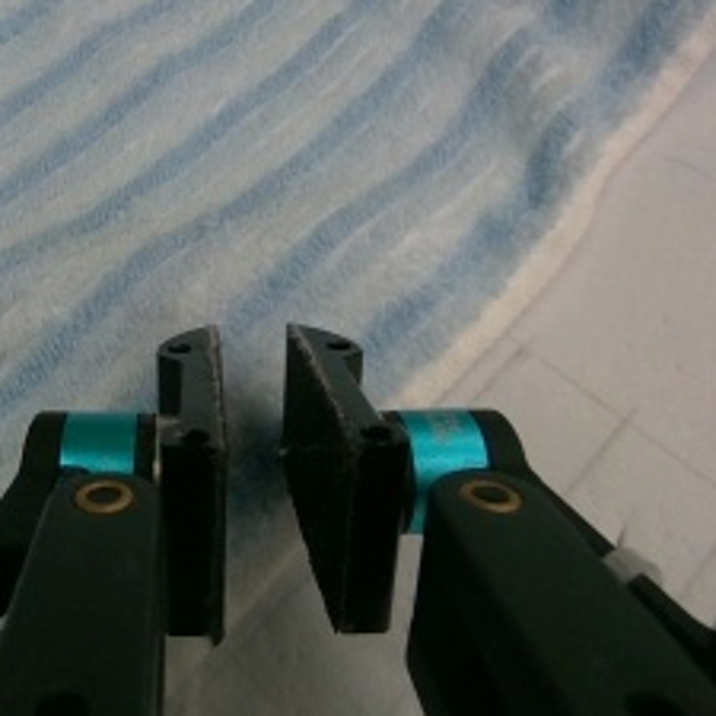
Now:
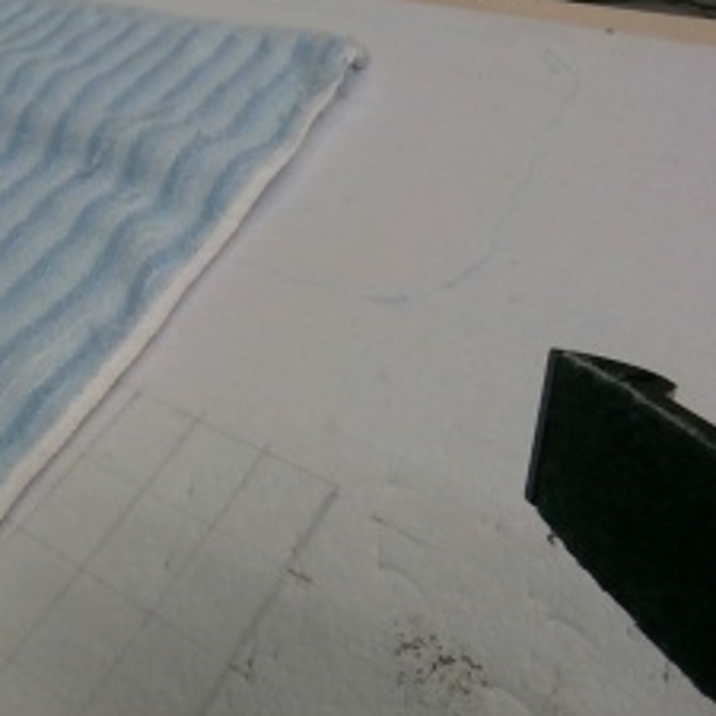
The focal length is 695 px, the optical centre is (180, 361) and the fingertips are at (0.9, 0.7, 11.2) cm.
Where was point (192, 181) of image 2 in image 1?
out of view
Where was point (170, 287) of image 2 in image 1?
[598, 166]
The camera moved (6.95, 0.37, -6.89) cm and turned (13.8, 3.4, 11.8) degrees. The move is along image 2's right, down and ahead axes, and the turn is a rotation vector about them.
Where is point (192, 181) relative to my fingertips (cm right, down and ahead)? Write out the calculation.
In image 1: out of view, so can't triangulate
Depth ≈ 24.9 cm
Right of the camera = (x - centre x) * depth / focal length = (192 - 180) * 24.9 / 695 = 0.4 cm
Down from the camera = (y - centre y) * depth / focal length = (181 - 361) * 24.9 / 695 = -6.4 cm
Offset = (right, down, depth) - fingertips = (0.4, -6.4, 24.9) - (0.9, 0.7, 11.2) = (-0.5, -7.1, 13.7) cm
Between the fingers? no
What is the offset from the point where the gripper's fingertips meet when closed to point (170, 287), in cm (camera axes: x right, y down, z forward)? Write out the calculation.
In image 1: (598, 166)
Lens distortion: small
Without the rotation = (598, 166) rotated by (-13.8, -3.4, -11.8) degrees = (497, 270)
Shift in x = 497 - 170 = 327 px
Pixels from centre = 497 - 180 = 317 px
Depth = (focal length * move right - pixels from centre * move ahead) / shift = (695 * 6.95 - 317 * (-6.89)) / 327 = (4830.25 - (-2184.13)) / 327 = 7014.38 / 327 = 21.5 cm
Right of the camera = (x - centre x) * depth / focal length = (170 - 180) * 21.5 / 695 = -0.3 cm
Down from the camera = (y - centre y) * depth / focal length = (287 - 361) * 21.5 / 695 = -2.3 cm
Offset = (right, down, depth) - fingertips = (-0.3, -2.3, 21.5) - (0.9, 0.7, 11.2) = (-1.2, -3.0, 10.3) cm
Between the fingers? no
